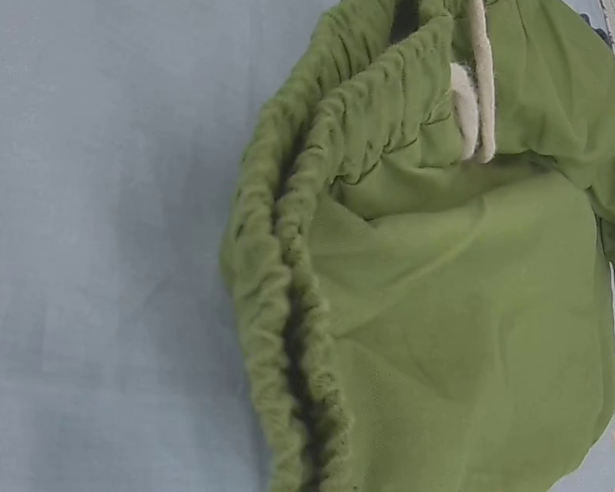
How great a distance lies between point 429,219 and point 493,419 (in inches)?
4.47

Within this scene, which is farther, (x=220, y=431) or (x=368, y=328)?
(x=368, y=328)

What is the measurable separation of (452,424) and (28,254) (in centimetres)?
13.6

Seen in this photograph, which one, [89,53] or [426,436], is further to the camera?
[426,436]

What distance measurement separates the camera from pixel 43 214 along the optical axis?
0.276 ft

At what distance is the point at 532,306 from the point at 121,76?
0.713 feet

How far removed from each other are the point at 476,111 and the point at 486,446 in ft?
0.479

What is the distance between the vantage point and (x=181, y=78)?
11.1cm

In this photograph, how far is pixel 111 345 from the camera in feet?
0.292

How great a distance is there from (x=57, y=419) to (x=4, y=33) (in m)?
0.093

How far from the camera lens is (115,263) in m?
0.093

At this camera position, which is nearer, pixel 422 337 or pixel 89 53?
pixel 89 53

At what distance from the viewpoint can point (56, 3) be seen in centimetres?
9.0

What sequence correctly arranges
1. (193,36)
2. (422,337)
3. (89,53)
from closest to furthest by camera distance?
(89,53), (193,36), (422,337)

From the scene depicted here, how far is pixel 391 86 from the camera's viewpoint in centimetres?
9.3

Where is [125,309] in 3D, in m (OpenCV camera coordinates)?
(-0.044, 0.015, 0.093)

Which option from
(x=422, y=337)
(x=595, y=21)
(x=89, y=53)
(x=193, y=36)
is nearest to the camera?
(x=89, y=53)

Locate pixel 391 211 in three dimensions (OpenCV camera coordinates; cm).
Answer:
(2.6, -1.1, 12.4)

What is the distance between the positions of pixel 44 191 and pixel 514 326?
0.206 m

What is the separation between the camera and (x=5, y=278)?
77mm

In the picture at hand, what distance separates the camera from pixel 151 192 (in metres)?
0.101

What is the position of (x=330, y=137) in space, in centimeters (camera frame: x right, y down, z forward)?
(0.5, -2.4, 8.7)

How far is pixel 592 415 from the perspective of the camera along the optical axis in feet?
0.762
